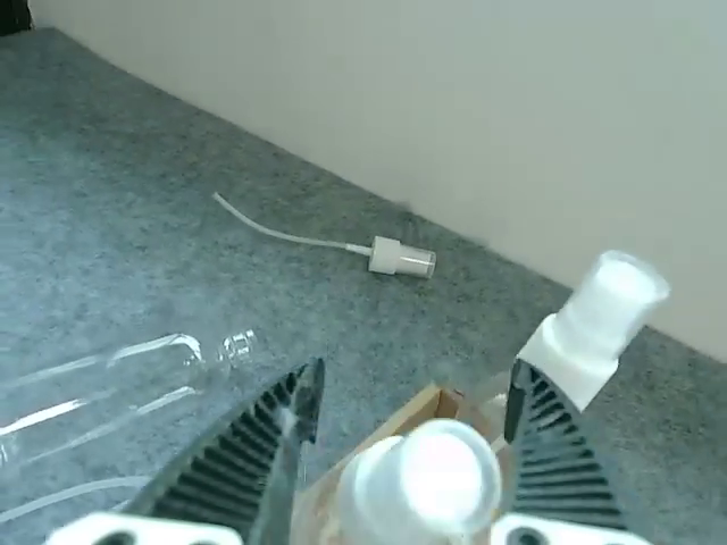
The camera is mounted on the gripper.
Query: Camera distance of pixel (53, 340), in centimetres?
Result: 26.0
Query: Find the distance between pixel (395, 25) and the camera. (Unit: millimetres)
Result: 325
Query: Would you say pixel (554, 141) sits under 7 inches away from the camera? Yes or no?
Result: No
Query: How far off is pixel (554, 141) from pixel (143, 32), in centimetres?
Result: 36.4
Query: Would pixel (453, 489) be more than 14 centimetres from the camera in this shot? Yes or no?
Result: No
